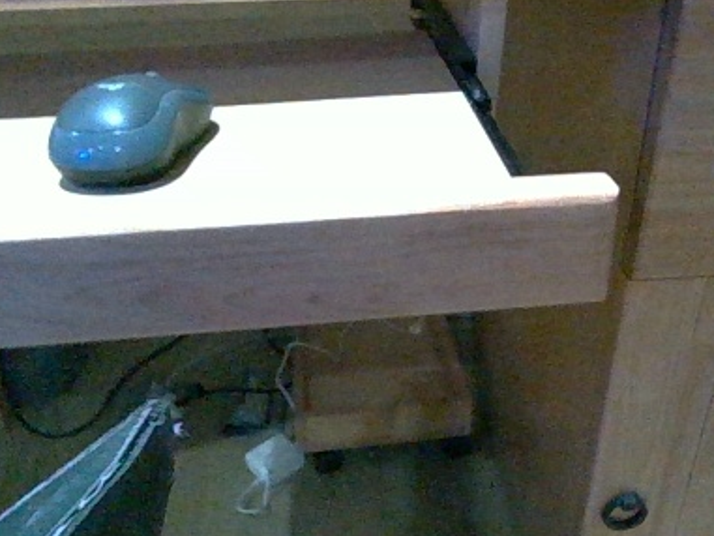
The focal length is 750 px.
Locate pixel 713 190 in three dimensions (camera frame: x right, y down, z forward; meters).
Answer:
(0.231, -0.050, 0.466)

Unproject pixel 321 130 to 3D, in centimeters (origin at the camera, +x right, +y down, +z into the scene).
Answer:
(-1.6, -6.5, 35.7)

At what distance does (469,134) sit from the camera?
349mm

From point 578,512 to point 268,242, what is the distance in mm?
528

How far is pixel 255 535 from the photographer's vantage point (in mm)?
976

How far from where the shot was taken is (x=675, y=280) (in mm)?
508

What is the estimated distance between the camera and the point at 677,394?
57.1 cm

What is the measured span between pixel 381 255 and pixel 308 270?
2.6 cm

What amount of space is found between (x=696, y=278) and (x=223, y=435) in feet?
2.606

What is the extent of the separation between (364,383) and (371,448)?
9.6cm

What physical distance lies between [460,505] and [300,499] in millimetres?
214

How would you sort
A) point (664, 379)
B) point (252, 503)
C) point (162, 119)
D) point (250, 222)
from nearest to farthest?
1. point (250, 222)
2. point (162, 119)
3. point (664, 379)
4. point (252, 503)

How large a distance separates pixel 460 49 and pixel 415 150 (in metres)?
0.125

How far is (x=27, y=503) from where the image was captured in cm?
8.1

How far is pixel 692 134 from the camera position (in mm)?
444

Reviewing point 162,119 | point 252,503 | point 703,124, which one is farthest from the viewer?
point 252,503

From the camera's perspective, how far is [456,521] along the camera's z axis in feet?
3.150

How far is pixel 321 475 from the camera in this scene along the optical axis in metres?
1.046

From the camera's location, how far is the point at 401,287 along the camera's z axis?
10.35 inches

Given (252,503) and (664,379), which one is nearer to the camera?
(664,379)

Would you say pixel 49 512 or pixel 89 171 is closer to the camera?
pixel 49 512

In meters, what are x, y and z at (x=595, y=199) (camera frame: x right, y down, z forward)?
(0.082, -0.024, 0.251)

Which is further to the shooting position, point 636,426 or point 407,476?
point 407,476
